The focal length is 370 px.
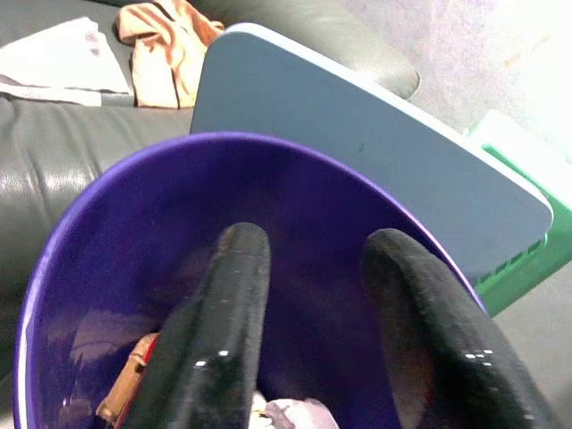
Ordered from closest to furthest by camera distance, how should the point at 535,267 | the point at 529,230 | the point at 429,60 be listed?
the point at 529,230 < the point at 535,267 < the point at 429,60

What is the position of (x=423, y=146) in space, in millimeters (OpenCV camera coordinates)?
(122, -62, 333)

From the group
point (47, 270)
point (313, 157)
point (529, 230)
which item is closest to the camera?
point (47, 270)

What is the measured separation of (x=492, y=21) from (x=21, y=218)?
40.62 inches

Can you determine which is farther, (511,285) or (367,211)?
(511,285)

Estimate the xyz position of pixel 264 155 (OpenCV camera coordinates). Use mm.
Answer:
(-20, -45, 287)

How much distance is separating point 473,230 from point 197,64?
1.616 feet

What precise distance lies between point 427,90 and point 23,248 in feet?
3.252

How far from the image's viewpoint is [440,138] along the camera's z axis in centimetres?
32.8

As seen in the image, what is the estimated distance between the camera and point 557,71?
82.0 centimetres

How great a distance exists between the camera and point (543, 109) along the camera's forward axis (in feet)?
2.779

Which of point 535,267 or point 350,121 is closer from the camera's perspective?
point 350,121

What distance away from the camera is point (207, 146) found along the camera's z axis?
0.830ft

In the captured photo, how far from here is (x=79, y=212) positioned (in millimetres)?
176

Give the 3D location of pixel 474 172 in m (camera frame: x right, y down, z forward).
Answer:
(0.174, -0.039, 0.343)

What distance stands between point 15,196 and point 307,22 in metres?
0.573

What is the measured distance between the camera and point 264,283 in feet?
0.245

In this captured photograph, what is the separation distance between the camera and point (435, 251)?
11.68 inches

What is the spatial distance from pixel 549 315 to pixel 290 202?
91.2cm

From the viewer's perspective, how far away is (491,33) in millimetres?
884

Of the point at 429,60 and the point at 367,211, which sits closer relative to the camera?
the point at 367,211

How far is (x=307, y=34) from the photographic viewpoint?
674mm

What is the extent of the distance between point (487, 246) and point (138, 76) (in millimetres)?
525
